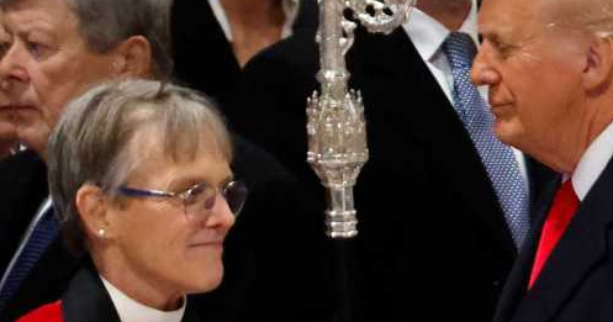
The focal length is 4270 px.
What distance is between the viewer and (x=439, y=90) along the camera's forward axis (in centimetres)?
1055

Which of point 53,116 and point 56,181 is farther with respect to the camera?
point 53,116

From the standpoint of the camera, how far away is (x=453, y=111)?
10515 mm

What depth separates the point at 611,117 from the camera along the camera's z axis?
8.63 meters

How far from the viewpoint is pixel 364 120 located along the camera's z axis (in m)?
9.41

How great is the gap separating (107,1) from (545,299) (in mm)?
2060

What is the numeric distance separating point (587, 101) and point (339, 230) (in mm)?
594

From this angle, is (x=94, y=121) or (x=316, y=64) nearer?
(x=94, y=121)

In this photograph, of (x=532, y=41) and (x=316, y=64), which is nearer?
(x=532, y=41)

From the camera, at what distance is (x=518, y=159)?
35.2 ft

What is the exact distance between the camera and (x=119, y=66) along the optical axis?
10.2m

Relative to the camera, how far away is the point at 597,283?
8294 mm

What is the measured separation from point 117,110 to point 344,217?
0.75 m

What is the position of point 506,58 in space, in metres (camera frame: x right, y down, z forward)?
(0.41, -0.21, 8.87)

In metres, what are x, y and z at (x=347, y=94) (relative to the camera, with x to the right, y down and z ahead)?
(0.09, -0.14, 8.99)

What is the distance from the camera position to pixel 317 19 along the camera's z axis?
493 inches

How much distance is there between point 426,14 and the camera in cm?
1088

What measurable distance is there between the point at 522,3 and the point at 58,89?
1.67 m

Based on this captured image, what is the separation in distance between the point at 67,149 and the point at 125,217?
200mm

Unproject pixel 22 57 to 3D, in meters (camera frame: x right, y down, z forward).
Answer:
(-0.68, -0.25, 10.28)

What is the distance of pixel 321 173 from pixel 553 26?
0.63 metres
